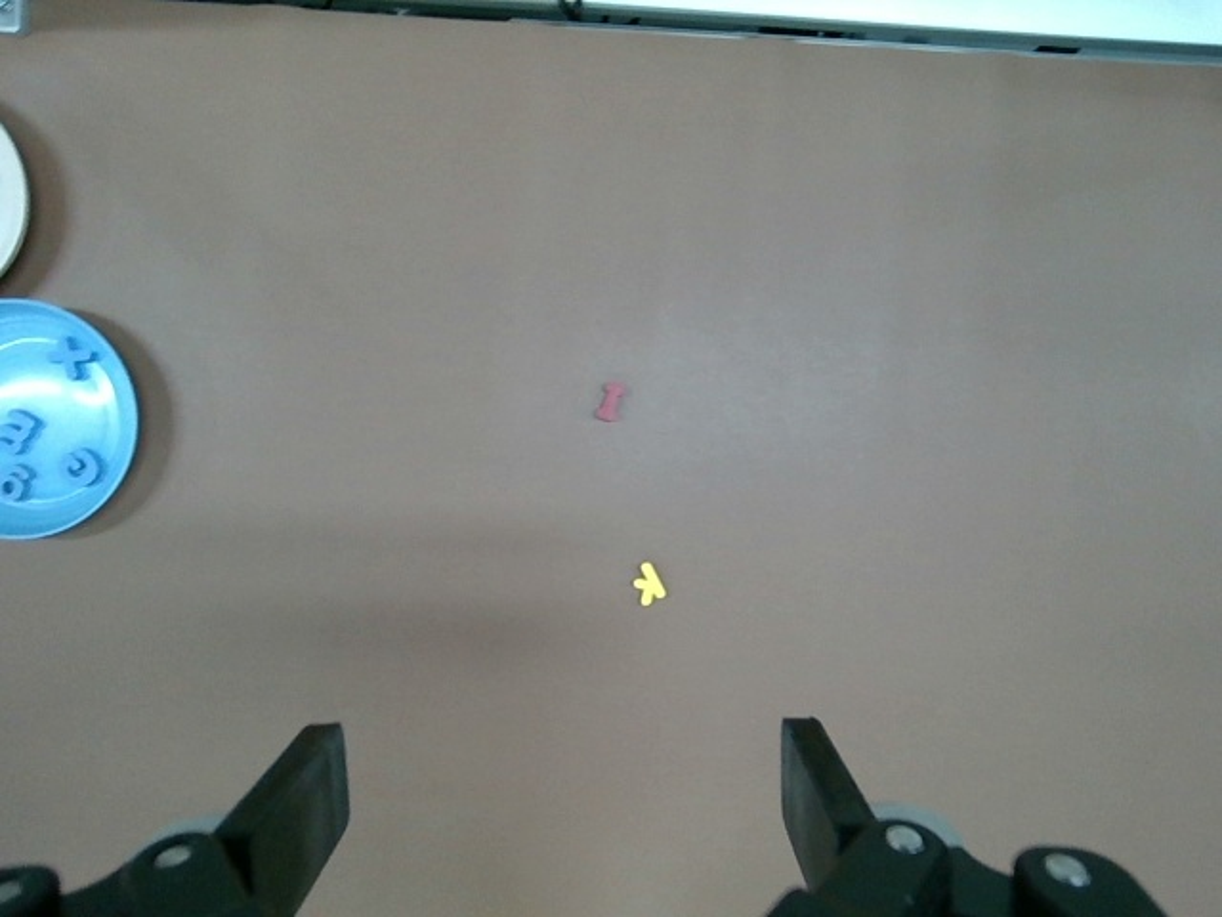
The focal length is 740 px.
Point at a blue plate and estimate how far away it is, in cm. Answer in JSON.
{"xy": [69, 415], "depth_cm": 62.2}
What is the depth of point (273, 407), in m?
0.633
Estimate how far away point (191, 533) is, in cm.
63.5
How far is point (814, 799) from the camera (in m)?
0.123
